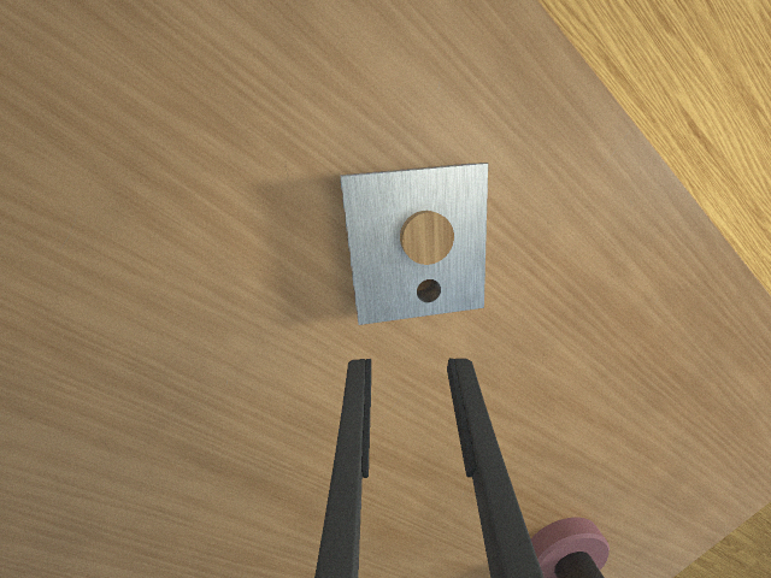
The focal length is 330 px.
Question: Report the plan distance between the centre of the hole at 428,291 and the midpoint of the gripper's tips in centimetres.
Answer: 3

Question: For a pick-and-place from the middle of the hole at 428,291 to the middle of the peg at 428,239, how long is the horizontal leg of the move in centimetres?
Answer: 4

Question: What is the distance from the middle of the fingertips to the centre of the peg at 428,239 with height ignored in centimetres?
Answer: 4

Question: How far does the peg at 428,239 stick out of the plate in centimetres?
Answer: 1

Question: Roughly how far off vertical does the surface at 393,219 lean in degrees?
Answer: 90

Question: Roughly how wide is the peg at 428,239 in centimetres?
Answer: 3

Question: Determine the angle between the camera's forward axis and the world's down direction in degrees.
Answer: 22

